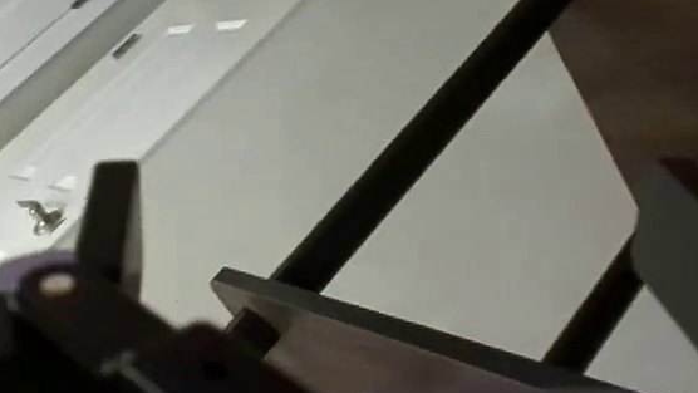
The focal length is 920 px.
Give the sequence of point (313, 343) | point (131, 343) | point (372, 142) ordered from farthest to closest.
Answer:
point (372, 142)
point (313, 343)
point (131, 343)

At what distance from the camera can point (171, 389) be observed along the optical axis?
90 mm

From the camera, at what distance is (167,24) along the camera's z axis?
7.940 ft

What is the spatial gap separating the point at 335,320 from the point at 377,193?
148mm

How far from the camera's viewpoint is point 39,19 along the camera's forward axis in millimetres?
2388

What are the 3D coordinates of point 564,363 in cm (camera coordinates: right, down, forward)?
(15.8, 12.4, 73.7)

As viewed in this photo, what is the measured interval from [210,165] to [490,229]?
0.649m

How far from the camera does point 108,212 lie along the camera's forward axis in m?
0.135

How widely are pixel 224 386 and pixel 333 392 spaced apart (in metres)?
0.478

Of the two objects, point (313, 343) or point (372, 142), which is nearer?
point (313, 343)

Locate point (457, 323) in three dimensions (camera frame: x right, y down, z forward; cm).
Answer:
(12.2, 14.5, 111.7)

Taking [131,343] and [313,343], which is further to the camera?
[313,343]

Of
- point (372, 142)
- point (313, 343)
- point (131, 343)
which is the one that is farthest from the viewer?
point (372, 142)

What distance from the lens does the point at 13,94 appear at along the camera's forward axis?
2.357m

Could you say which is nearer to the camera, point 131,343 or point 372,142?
point 131,343

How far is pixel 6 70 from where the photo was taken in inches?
92.77

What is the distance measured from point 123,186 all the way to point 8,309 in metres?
0.038

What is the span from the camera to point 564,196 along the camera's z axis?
119.4 cm

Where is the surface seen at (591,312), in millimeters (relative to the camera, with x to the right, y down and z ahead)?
(184, 87, 757)

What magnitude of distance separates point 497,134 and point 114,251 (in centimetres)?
125.2

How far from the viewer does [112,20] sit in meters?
2.513

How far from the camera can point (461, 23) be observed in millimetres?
1627

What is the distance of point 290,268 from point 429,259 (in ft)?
2.200
